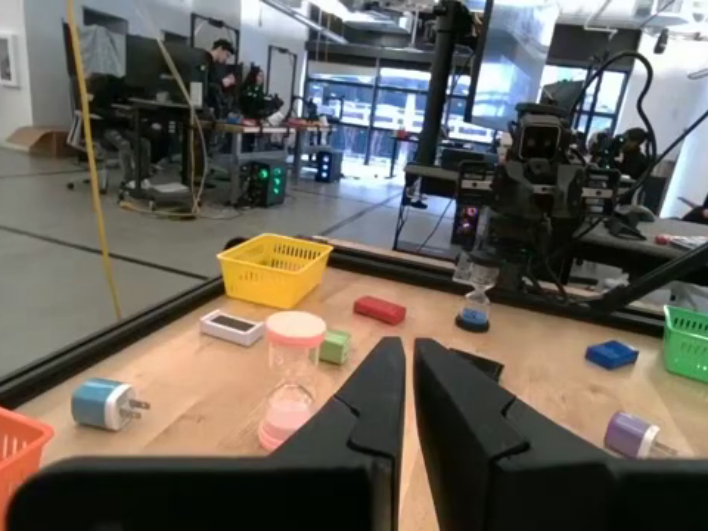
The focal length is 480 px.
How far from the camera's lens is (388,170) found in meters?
4.55

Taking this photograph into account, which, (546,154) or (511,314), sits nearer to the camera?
(546,154)

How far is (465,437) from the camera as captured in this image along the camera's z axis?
68 mm

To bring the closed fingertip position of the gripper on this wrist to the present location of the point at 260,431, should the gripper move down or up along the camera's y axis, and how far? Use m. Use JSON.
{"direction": "down", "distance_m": 0.108}

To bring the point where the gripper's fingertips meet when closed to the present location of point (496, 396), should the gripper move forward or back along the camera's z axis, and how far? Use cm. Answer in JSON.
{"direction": "back", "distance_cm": 3.4}

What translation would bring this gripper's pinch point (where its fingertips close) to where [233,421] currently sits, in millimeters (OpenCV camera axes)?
(-109, 106, 277)

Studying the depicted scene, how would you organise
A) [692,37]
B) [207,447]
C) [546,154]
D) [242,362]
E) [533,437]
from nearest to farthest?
1. [533,437]
2. [207,447]
3. [242,362]
4. [546,154]
5. [692,37]

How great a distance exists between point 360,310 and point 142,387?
288 millimetres

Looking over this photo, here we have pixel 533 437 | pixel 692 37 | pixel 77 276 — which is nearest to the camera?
pixel 533 437

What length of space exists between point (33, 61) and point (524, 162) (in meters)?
6.12

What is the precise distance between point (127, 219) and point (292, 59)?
2027 mm

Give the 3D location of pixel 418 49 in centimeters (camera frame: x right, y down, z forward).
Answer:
(55.7, -187.4, 414.7)

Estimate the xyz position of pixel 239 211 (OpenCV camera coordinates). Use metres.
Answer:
(-1.045, -0.492, 4.398)

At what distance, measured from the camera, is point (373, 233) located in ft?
11.80

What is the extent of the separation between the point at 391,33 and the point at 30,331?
3.56 metres

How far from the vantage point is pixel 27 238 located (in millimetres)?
3194

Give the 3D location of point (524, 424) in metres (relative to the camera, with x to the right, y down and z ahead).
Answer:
(0.024, 0.022, 0.066)

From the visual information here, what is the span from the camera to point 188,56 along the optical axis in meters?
4.02

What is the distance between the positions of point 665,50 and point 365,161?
278.4 centimetres

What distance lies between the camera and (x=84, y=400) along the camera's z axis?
1.137 feet

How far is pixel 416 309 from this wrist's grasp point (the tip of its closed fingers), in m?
0.57

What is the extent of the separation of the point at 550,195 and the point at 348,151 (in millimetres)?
4177

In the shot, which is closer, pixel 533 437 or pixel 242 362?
pixel 533 437

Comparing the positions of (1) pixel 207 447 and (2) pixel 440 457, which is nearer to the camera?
(2) pixel 440 457

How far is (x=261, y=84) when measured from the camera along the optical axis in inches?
165.79

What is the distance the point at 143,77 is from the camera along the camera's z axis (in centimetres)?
405.7

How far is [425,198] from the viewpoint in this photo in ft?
4.08
